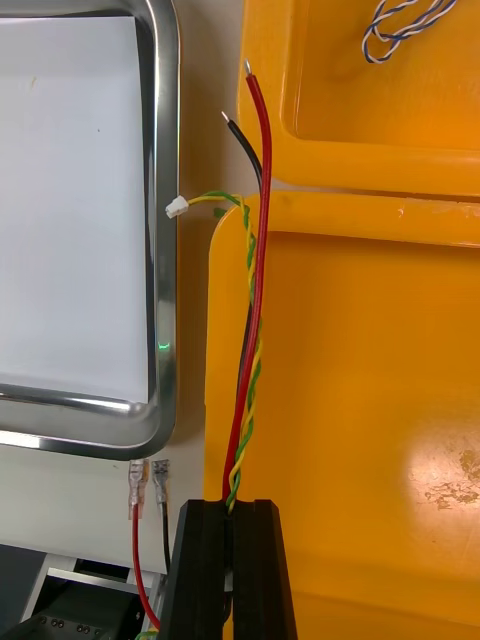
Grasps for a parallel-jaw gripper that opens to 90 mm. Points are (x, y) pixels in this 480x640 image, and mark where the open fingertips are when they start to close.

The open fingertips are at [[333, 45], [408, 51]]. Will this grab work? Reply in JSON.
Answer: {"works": true}

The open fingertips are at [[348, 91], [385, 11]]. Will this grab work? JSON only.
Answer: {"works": true}

